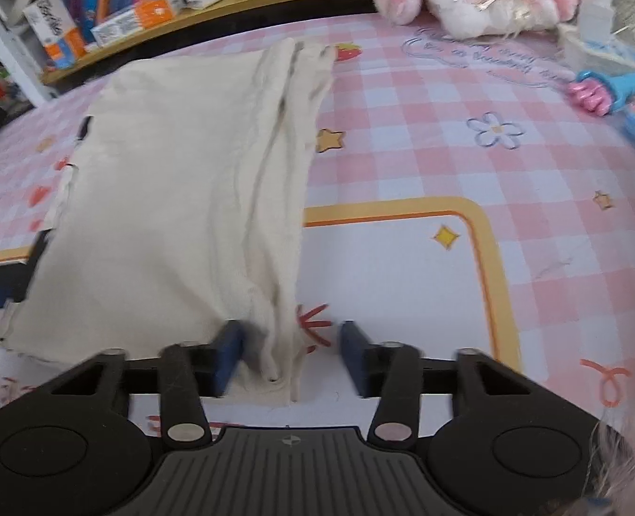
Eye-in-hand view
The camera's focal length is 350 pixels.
Question: hey which is further back, the spot at (369, 25) or the spot at (84, 187)
Answer: The spot at (369, 25).

Question: Based on this photo, what's the distance between the spot at (307, 72) and the spot at (434, 195) in inches? Round it.
Answer: 6 inches.

Question: Please tell me the depth of the spot at (96, 13) as seen from the camera. [inches] Round it.
Answer: 16 inches.

Question: How far away does the spot at (307, 72) sit from the point where this was shot in inches? Round it.
Answer: 10 inches.

